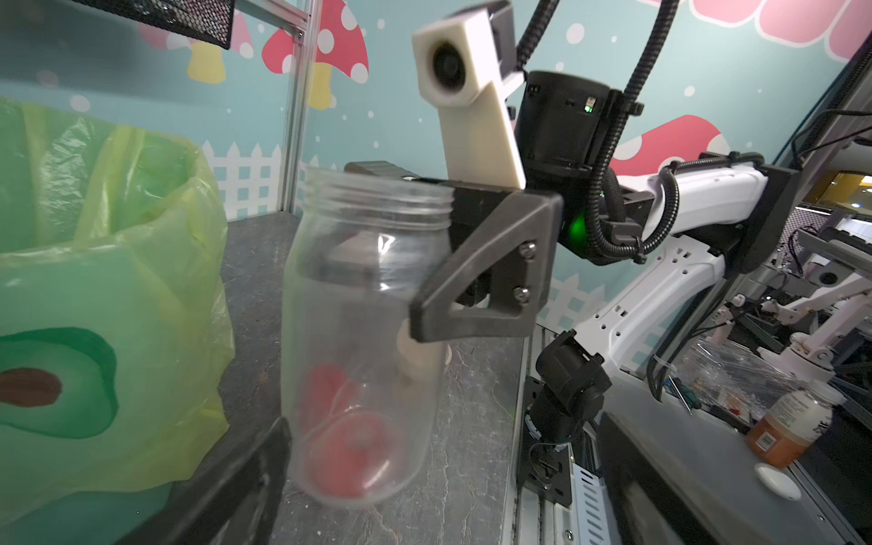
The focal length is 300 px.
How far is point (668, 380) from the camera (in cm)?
71.1
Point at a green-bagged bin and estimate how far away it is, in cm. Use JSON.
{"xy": [116, 334], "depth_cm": 12.9}
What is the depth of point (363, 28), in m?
0.69
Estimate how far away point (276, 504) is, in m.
0.09
